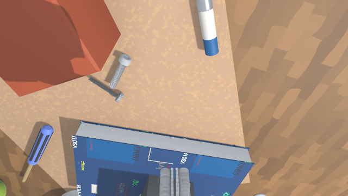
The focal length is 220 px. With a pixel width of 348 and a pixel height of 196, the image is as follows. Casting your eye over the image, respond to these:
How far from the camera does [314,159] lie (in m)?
0.26

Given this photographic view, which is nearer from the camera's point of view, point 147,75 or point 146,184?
point 147,75

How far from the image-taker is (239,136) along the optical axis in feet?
0.78

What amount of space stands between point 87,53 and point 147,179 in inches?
6.94

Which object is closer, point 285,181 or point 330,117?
point 330,117

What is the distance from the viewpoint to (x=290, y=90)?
0.657ft

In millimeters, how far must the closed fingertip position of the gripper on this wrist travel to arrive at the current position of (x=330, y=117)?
192

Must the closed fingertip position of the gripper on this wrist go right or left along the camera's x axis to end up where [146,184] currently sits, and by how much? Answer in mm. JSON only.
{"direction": "left", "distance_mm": 31}

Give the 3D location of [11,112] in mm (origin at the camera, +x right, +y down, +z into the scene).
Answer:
(-163, 14, 222)

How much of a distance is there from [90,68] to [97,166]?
152mm

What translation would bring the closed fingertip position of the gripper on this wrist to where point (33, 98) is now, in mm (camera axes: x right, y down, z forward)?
(-134, -36, 105)

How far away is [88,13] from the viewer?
129mm

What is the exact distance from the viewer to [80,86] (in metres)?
0.20

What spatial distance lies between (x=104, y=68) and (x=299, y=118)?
19.3 cm

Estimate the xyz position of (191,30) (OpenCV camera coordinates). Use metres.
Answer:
(0.013, -0.051, 0.168)

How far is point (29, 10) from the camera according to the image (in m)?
0.10

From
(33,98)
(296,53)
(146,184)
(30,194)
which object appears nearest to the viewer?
(296,53)

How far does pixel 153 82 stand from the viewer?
0.646ft

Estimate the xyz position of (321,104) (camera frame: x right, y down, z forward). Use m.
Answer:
(0.139, 0.006, 0.209)

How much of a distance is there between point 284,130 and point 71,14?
21.7 centimetres

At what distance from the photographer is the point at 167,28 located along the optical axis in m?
0.17

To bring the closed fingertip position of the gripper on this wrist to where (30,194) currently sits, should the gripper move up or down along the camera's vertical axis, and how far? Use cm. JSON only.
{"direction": "down", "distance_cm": 10.1}

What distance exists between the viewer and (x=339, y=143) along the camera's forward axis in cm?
24.1

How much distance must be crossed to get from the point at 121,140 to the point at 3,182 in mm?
208

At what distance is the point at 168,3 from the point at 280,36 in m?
0.09

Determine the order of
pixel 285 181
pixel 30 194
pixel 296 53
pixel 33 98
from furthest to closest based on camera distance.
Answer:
pixel 30 194 → pixel 285 181 → pixel 33 98 → pixel 296 53
